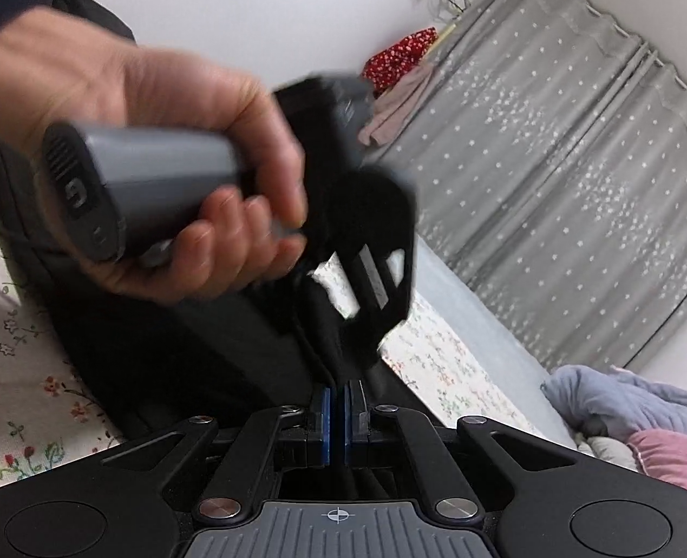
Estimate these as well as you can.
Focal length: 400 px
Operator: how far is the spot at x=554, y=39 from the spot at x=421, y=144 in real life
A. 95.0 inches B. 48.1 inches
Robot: B
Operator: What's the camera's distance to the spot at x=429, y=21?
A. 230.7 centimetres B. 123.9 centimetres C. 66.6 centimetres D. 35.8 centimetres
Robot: A
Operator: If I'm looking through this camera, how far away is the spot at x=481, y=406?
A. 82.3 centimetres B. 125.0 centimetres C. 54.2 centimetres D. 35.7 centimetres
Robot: C
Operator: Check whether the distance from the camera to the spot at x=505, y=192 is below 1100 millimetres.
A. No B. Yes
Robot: A
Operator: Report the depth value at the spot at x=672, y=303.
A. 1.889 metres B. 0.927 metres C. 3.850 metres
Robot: A
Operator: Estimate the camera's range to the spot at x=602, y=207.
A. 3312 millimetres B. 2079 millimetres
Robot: B
